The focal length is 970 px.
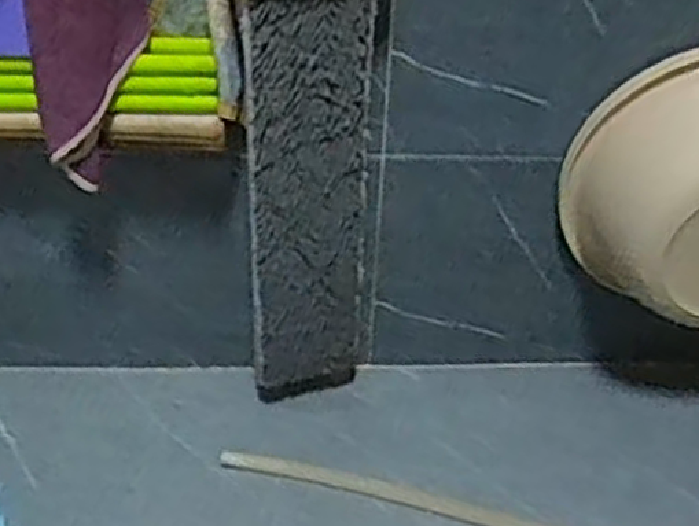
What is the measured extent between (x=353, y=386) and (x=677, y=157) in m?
0.425

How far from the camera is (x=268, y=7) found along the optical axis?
2.525 ft

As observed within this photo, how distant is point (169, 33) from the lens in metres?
0.834

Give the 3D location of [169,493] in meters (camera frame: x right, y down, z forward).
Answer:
(-0.179, 0.229, 0.966)

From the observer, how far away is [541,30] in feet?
2.896

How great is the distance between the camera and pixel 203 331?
1.071m

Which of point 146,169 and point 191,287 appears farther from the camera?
point 191,287

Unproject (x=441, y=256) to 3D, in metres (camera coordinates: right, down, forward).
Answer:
(0.098, -0.008, 1.031)

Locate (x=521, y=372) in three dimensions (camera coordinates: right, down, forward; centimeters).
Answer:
(19.8, 12.6, 112.8)

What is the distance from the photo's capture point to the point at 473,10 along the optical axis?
2.809ft

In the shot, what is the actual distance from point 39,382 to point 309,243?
0.365 meters

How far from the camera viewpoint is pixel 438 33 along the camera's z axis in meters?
0.864

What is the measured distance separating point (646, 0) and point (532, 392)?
0.457 m

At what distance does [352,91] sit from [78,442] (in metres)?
0.468

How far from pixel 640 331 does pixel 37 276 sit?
0.669 meters

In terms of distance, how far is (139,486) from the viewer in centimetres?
97.2

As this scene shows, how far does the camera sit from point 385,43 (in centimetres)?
84.4

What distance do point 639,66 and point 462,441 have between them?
42.4 cm

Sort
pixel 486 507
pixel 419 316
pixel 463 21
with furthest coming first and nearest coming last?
pixel 419 316 > pixel 486 507 > pixel 463 21

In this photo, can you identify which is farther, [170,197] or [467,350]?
[467,350]

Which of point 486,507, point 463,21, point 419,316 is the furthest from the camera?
point 419,316

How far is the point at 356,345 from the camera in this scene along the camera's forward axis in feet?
3.452

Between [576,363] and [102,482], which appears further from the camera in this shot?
[576,363]
